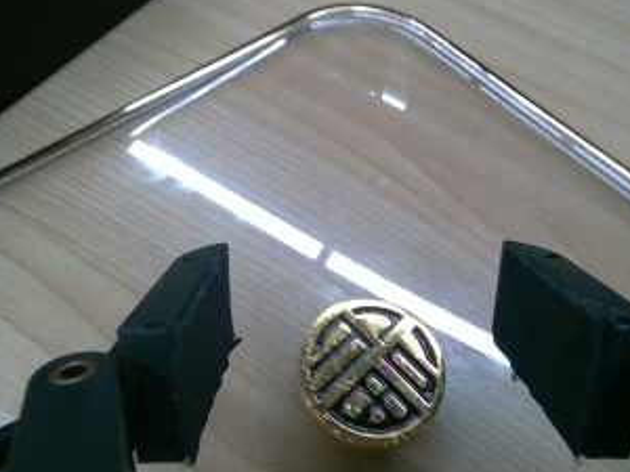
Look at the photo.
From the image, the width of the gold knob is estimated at 3.6cm.
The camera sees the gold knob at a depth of 11.3cm.
